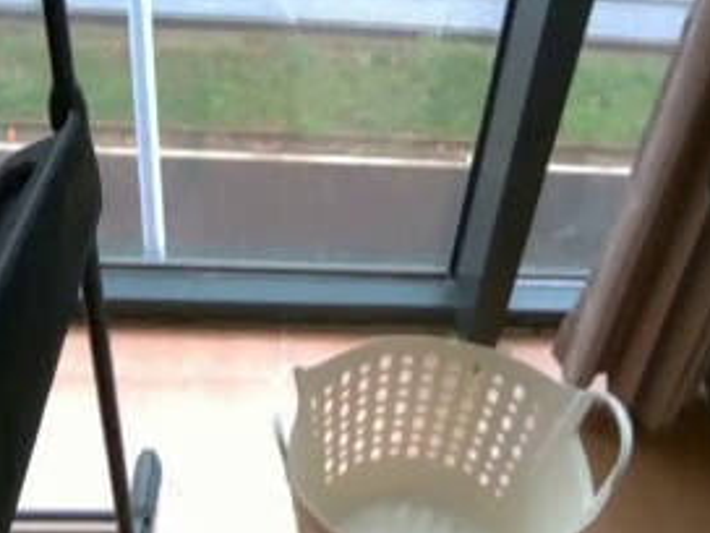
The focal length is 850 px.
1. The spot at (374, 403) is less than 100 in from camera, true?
Yes.
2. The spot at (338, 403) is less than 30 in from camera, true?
No.
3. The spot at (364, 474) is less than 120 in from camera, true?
Yes.
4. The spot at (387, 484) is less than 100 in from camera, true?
Yes.
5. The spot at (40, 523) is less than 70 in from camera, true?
Yes.
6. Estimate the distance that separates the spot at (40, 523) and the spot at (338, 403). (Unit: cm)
Roughly 50.6 cm.
